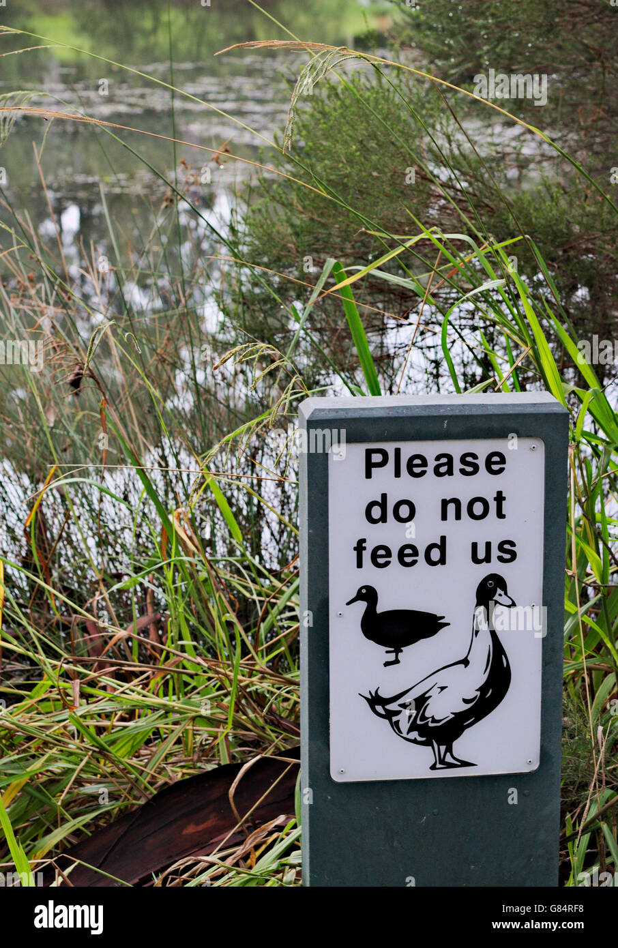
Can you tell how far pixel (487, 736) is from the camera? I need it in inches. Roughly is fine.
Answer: 47
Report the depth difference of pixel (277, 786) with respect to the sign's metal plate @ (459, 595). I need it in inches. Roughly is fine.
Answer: 13
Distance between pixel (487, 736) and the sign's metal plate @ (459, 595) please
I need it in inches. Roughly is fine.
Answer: 5
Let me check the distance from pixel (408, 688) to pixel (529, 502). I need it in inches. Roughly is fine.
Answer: 8
